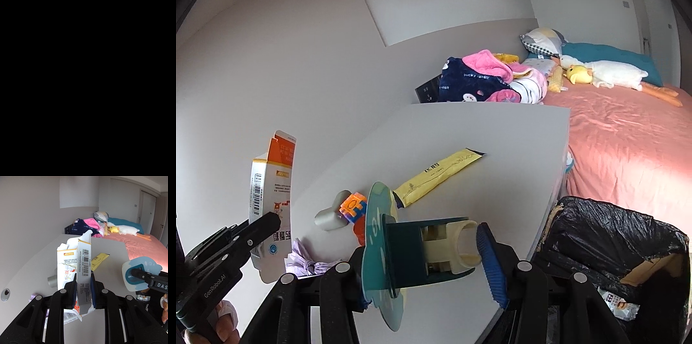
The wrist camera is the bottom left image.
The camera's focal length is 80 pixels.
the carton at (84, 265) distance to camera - 11 cm.
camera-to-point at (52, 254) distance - 40 cm.
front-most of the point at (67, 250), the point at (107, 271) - The point at (67, 250).
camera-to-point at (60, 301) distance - 6 cm.
